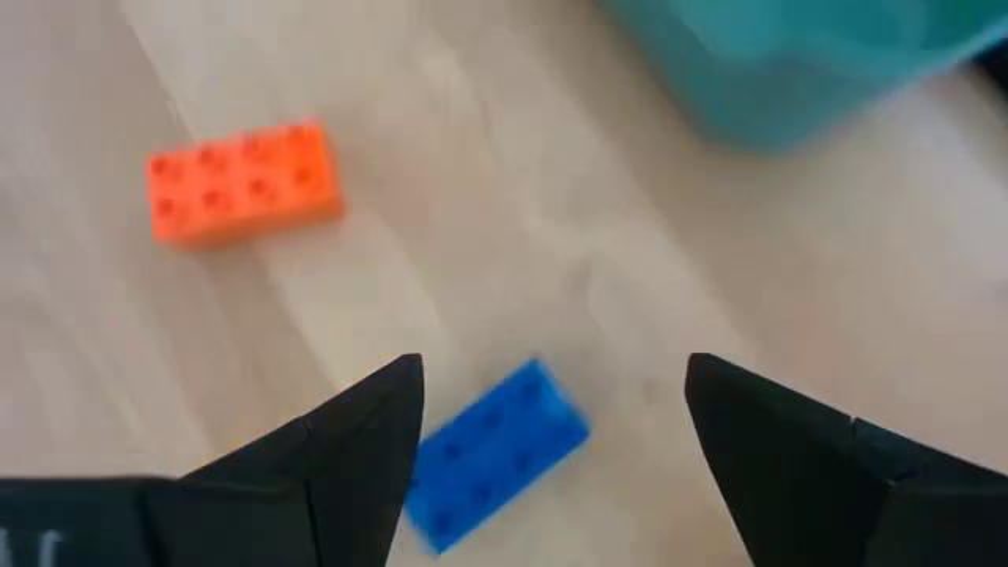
Prompt: So how long's the blue block at <492, 454>?
Options: 3.2 cm | 1.7 cm | 6.2 cm
Response: 6.2 cm

Prompt: I'd like to know the width of the blue block at <492, 454>.
Options: 3.2 cm | 2.0 cm
Response: 3.2 cm

Prompt: Depth reading at the blue block at <492, 454>?
Options: 16.3 cm | 26.5 cm | 43.3 cm | 10.0 cm
Response: 16.3 cm

